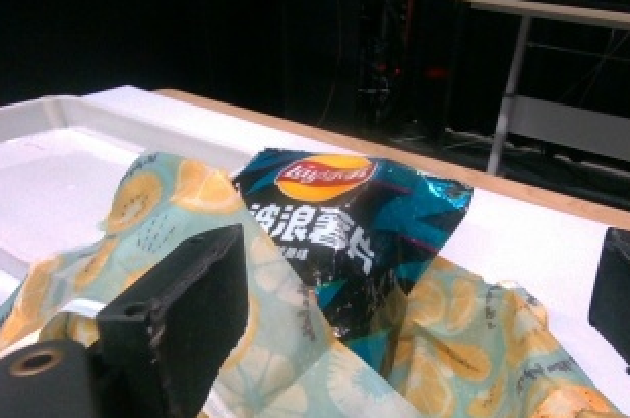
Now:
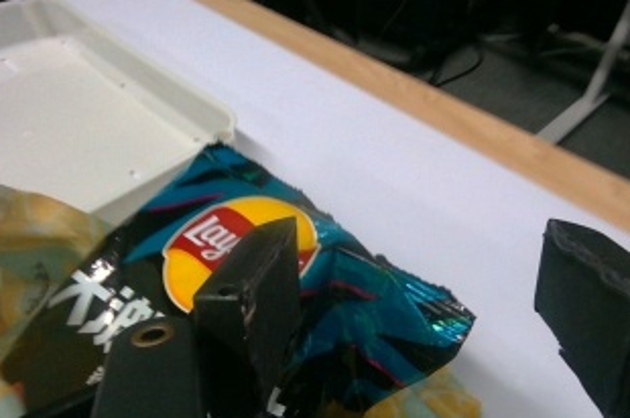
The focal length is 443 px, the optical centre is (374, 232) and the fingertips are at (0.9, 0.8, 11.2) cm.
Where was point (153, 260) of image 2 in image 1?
[268, 187]
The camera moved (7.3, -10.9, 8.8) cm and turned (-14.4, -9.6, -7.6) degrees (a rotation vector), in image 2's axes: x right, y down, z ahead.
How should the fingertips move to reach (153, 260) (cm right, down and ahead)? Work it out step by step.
In image 1: (268, 187)
Lens distortion: small
Corrected for the turn = (268, 187) rotated by (14.4, 9.6, 7.6) degrees = (355, 62)
Disparity in x = 355 − 153 = 202 px
Pixels from centre = 355 − 374 = -19 px
Depth = (focal length × move right − pixels from centre × move ahead) / disparity = (443 × 7.3 − (-19) × 8.8) / 202 = (3233.9 − (-167.2)) / 202 = 3401.1 / 202 = 16.8 cm
Right of the camera = (x − centre x) × depth / focal length = (153 − 374) × 16.8 / 443 = -8.4 cm
Down from the camera = (y − centre y) × depth / focal length = (260 − 232) × 16.8 / 443 = 1.1 cm
From the fingertips = (right, down, depth) − fingertips = (-8.4, 1.1, 16.8) − (0.9, 0.8, 11.2) = (-9.3, 0.3, 5.6) cm
Between the fingers? no
